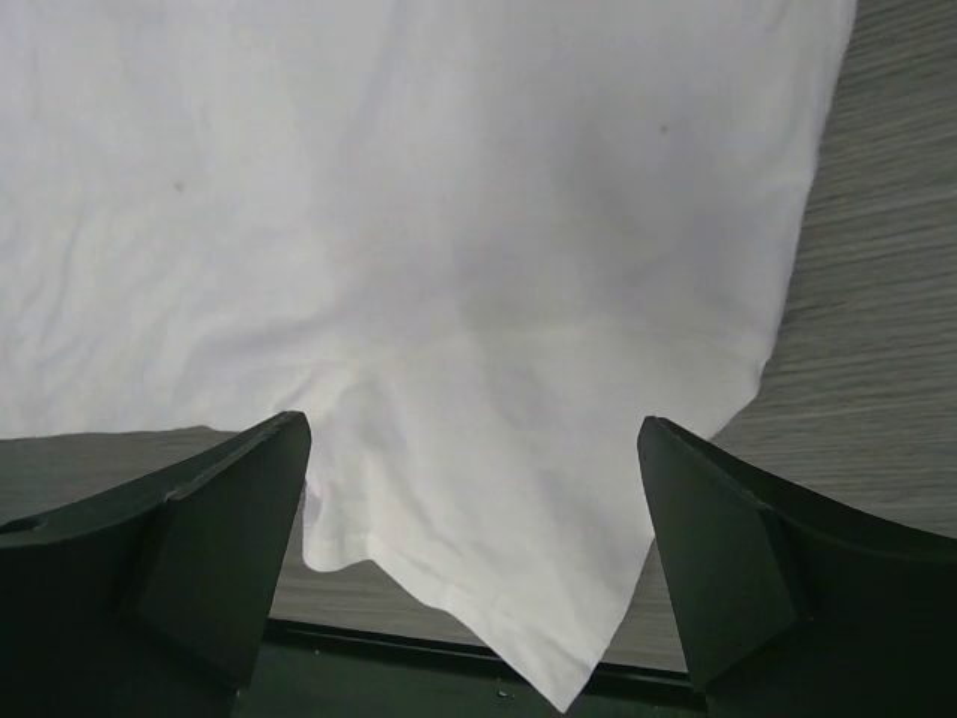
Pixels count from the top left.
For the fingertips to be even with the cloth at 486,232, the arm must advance 101 mm.
